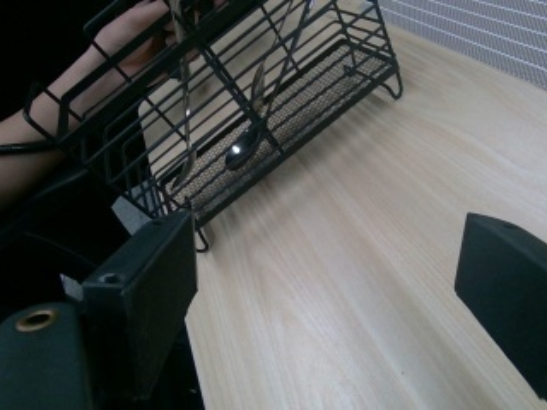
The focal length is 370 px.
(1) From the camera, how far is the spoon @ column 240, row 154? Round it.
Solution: 29 cm.
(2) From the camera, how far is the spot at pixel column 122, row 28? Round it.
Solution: 38 cm.
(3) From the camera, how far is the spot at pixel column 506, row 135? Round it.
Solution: 22 cm.
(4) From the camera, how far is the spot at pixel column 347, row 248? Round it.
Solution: 23 cm.
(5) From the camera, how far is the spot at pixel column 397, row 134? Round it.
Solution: 26 cm.
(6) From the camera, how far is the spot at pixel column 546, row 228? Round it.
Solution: 18 cm.
